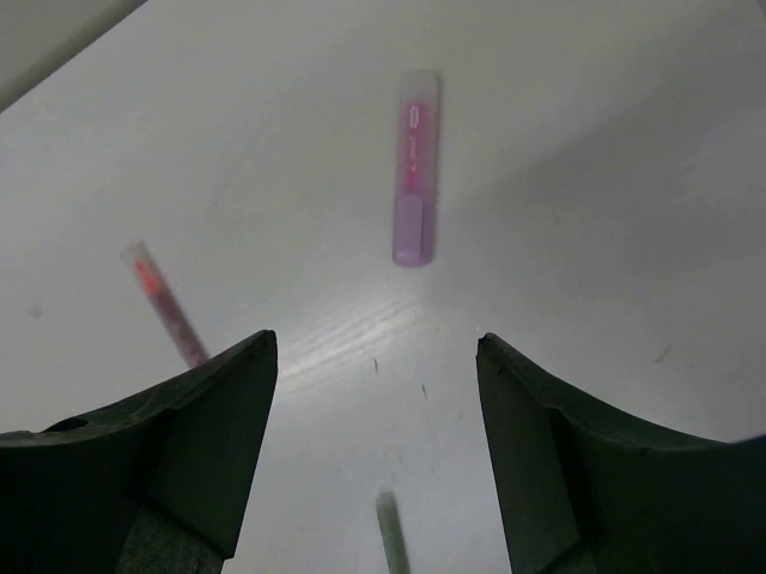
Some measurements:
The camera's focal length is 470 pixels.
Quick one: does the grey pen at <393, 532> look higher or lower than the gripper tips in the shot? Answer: lower
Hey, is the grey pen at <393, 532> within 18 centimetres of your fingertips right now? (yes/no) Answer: no
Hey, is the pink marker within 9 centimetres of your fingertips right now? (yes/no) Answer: no
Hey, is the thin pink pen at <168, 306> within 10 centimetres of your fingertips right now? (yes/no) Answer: no
